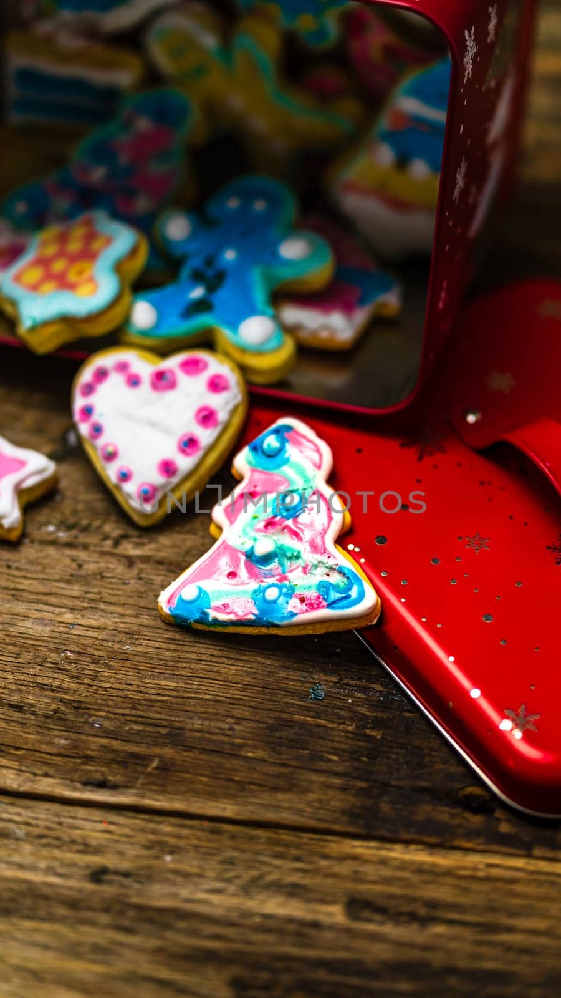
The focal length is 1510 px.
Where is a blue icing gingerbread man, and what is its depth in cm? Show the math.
Position in the image: (232, 277)
Endpoints: (167, 350), (290, 193)
Span in pixels = √((290 − 167)² + (350 − 193)²) = 199 px
True span ≈ 8.0 cm
Depth = focal length × true span / span in pixels = 1510 × 8.0 / 199 = 60.7 cm
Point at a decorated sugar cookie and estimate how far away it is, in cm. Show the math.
Position in the image: (277, 547)
Endpoints: (252, 633), (308, 427)
Span in pixels = √((308 − 252)² + (633 − 427)²) = 213 px
True span ≈ 7.5 cm
Depth = focal length × true span / span in pixels = 1510 × 7.5 / 213 = 53.2 cm
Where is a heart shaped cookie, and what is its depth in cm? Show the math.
Position in the image: (158, 423)
Endpoints: (104, 481), (224, 357)
Span in pixels = √((224 − 104)² + (481 − 357)²) = 173 px
True span ≈ 6.5 cm
Depth = focal length × true span / span in pixels = 1510 × 6.5 / 173 = 56.7 cm
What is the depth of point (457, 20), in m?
0.492
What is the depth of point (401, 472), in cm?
55.9
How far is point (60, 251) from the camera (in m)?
0.608
